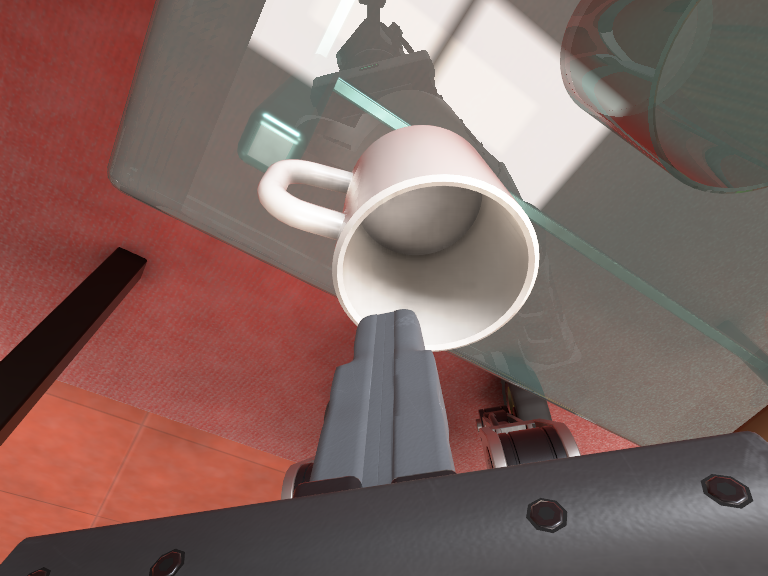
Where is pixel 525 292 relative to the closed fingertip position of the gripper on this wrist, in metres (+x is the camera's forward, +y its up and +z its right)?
(0.022, 0.015, 0.054)

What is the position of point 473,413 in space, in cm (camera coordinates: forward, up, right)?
(98.3, -28.4, 20.2)

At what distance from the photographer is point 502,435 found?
0.498m

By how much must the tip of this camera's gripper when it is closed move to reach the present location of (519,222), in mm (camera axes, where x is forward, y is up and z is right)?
(6, 41, 46)

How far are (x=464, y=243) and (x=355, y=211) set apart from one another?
0.100 metres

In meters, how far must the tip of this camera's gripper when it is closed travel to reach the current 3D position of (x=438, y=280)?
0.083

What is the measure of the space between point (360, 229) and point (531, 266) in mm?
99

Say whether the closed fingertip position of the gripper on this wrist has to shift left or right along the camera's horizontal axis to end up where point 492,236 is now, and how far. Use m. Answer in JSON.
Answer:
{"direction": "right", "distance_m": 0.050}

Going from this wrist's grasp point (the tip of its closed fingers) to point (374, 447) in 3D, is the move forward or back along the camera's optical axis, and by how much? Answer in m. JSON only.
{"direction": "back", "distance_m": 0.062}

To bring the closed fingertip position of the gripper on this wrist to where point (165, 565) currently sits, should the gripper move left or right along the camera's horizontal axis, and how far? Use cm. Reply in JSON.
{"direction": "left", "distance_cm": 3.2}

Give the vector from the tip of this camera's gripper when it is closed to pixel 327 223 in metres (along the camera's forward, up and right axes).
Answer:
(0.015, 0.042, -0.025)

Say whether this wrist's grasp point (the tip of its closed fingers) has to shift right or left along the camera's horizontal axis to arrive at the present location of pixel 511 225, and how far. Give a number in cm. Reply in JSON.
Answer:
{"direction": "right", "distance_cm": 5.1}

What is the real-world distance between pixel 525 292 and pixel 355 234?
0.291 feet

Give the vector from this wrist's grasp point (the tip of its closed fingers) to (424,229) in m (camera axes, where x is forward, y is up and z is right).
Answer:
(0.091, 0.050, 0.020)

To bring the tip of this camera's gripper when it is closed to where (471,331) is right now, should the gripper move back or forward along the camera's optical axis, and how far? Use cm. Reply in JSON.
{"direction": "forward", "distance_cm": 3.7}

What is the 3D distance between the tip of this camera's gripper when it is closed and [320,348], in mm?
735

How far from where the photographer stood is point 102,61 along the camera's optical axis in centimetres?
58.1

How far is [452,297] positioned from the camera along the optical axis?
21.3 cm

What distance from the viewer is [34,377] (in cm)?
50.9

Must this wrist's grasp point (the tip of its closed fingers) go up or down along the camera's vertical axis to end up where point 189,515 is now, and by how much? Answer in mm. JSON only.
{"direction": "down", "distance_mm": 18}
